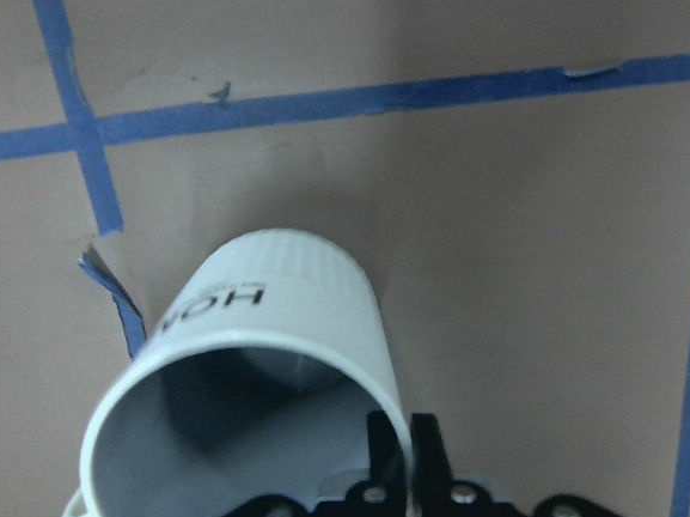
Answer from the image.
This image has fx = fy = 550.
Input: For this photo, is the spot at pixel (x=30, y=269) or the cup near (x=284, y=306) closer to the camera? Reply in plain English.
Output: The cup near (x=284, y=306) is in front.
Input: Are the camera and the spot at pixel (x=6, y=206) more than 5 inches apart?
Output: Yes.
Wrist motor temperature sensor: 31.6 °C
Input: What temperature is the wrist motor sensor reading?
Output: The wrist motor temperature sensor reads 31.6 °C.
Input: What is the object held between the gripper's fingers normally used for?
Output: It is normally used for drinking, often hot drinks such as coffee or tea.
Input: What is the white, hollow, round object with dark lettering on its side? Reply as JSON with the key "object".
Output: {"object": "mug"}
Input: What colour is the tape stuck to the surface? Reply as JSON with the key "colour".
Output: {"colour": "blue"}
Input: What's the distance to the spot at pixel (x=531, y=351) from the camera position? Reply in plain English.
Output: Roughly 9.4 inches.
Input: How far does the camera sit from the spot at pixel (x=554, y=283)? Reply in plain English.
Output: 9.0 inches from the camera.
